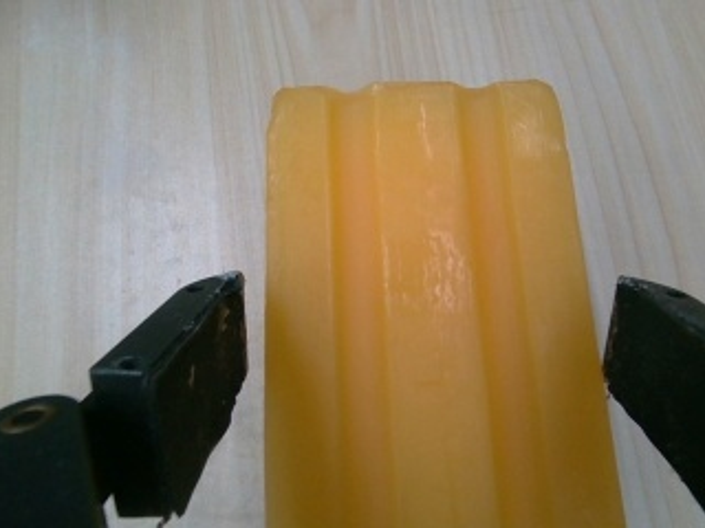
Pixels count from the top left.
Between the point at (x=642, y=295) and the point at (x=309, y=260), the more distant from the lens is the point at (x=309, y=260).
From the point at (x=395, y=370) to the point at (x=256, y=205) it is 122 mm.
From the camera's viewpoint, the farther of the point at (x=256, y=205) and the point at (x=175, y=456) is the point at (x=256, y=205).
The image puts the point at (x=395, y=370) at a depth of 99 mm.
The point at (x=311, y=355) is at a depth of 102 mm.
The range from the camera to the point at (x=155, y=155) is 209 mm.
